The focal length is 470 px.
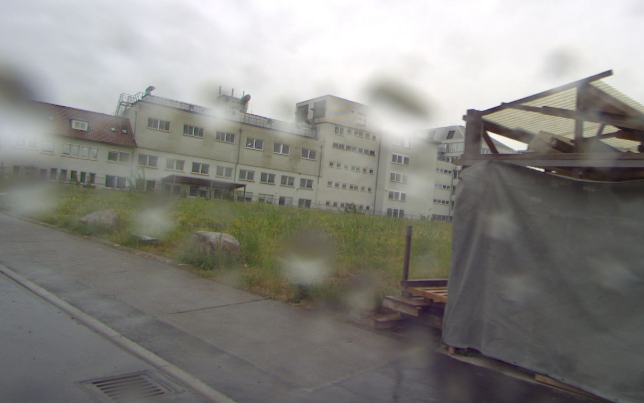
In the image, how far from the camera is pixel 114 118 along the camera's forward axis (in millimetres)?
69123

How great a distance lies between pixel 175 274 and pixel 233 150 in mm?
65640

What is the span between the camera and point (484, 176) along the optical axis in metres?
4.65

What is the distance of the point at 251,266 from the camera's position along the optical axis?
905cm

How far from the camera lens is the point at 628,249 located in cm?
363

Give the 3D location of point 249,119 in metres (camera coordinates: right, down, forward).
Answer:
(-11.06, -12.27, 76.68)

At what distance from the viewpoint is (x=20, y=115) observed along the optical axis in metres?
61.4

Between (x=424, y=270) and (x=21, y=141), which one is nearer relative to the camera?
(x=424, y=270)

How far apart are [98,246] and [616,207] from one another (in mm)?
10169

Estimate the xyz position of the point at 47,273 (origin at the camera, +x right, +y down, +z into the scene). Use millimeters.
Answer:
(-4176, 1067, 7777)

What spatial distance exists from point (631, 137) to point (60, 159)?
6634 centimetres

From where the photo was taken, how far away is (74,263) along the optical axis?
28.7ft

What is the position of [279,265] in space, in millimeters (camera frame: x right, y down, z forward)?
(-784, 1176, 9136)

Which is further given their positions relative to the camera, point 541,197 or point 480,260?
point 480,260

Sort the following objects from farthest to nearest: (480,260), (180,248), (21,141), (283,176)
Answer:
(283,176) > (21,141) > (180,248) > (480,260)

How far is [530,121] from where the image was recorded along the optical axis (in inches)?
197

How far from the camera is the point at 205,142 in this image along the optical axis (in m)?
70.2

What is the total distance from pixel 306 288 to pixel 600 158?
158 inches

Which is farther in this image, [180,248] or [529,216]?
[180,248]

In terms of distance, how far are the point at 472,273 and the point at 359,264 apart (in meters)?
4.89

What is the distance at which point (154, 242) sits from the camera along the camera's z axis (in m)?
11.1

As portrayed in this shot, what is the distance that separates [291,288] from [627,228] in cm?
453

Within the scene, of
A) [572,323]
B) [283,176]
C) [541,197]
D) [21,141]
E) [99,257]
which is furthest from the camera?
[283,176]
